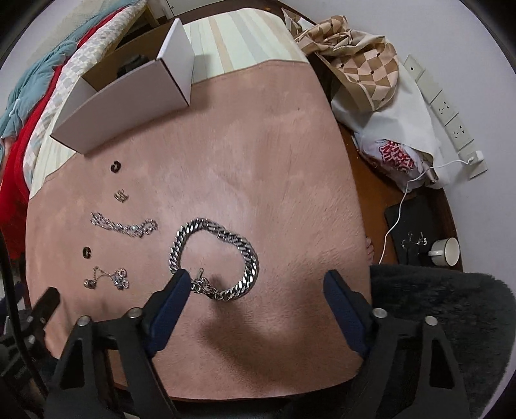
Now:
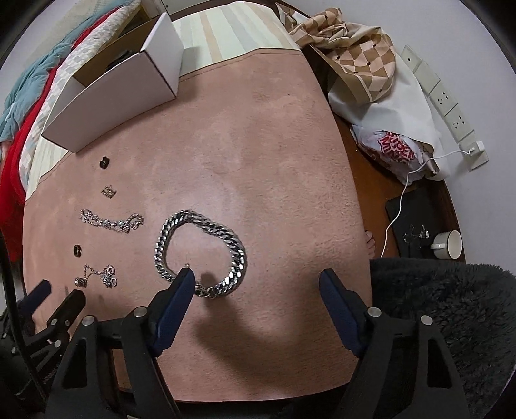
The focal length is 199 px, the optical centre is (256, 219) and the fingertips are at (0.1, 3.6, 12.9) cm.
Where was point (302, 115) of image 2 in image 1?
[311, 130]
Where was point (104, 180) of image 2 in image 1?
[115, 184]
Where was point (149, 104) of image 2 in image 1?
[161, 111]
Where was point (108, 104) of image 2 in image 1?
[120, 109]
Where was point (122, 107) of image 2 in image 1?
[135, 112]
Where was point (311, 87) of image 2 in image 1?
[319, 100]
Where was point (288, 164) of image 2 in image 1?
[297, 177]
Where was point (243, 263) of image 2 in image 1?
[255, 268]
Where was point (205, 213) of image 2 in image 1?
[220, 222]
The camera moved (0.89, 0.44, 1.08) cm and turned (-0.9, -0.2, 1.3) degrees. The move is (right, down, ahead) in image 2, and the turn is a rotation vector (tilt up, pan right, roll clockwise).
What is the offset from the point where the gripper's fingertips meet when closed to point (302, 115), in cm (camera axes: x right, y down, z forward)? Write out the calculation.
In image 1: (311, 130)
Lens distortion: too large to triangulate
Depth ~ 14.6 cm
Right of the camera ~ 3.8 cm
Down from the camera ~ -8.6 cm
Offset = (right, down, depth) - fingertips = (3.8, -8.6, 14.6) - (0.1, 3.6, 12.9) = (3.7, -12.2, 1.7) cm
Between the fingers? no
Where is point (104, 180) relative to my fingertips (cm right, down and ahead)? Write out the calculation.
In image 1: (115, 184)
Lens distortion: too large to triangulate
Depth ~ 16.1 cm
Right of the camera ~ -16.0 cm
Down from the camera ~ -4.1 cm
Offset = (right, down, depth) - fingertips = (-16.0, -4.1, 16.1) - (0.1, 3.6, 12.9) = (-16.1, -7.7, 3.2) cm
Between the fingers? no
